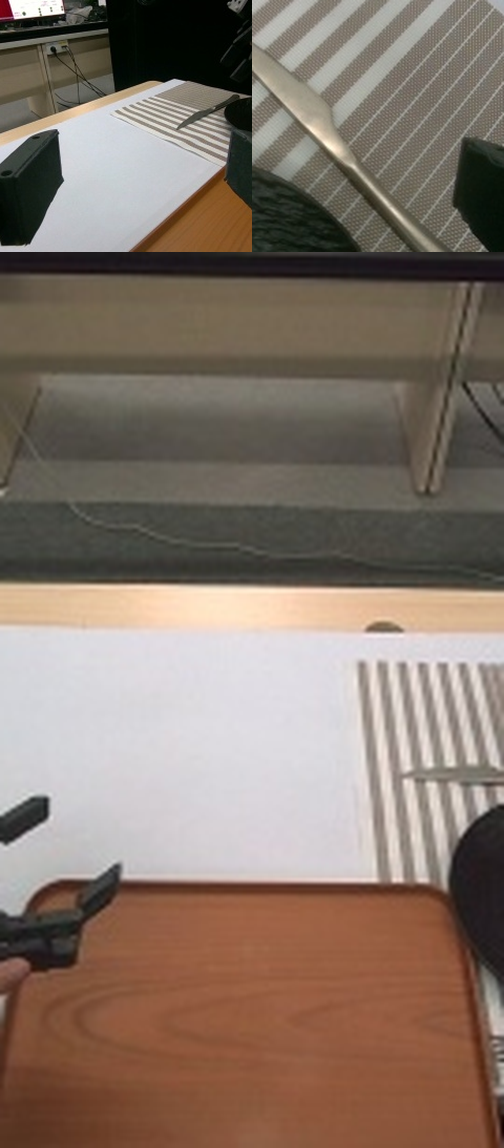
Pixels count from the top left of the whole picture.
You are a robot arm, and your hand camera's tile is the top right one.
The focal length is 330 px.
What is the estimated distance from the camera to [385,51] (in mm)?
223

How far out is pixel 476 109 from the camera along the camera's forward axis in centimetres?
23.4

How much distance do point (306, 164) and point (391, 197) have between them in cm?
5.5

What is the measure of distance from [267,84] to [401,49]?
0.094m

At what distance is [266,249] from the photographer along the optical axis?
0.521 ft

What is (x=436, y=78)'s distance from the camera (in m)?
0.230

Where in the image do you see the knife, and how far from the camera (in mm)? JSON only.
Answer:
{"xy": [343, 154], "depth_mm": 196}

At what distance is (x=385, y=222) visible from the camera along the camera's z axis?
0.643ft

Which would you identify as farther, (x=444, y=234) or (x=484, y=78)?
(x=484, y=78)

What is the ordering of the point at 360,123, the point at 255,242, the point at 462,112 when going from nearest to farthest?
the point at 255,242 < the point at 360,123 < the point at 462,112

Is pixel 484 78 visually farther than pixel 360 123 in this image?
Yes

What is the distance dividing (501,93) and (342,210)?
137 mm

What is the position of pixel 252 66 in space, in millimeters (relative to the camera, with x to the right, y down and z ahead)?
(-77, -37, 191)

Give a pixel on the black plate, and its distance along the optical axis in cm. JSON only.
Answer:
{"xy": [278, 249], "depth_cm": 16.0}

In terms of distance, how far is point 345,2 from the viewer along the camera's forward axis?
0.730ft

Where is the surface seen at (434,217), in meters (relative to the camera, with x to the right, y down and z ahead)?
(0.033, 0.055, 0.208)

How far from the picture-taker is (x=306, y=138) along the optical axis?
7.58 inches

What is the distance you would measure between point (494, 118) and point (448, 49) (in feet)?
0.182

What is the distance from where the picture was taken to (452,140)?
0.223 m

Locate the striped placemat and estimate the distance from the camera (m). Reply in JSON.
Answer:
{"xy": [457, 63], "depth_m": 0.238}
